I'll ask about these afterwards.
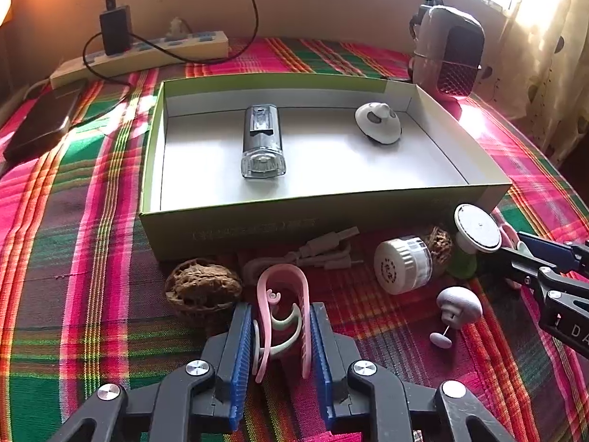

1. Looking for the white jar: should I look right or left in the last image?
right
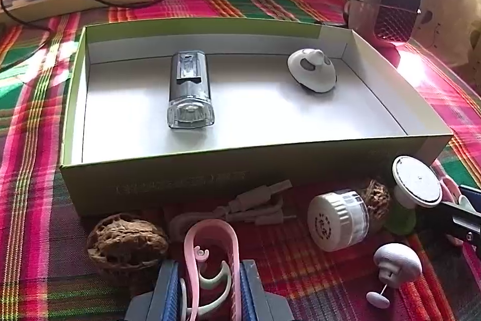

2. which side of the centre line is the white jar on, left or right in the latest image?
right
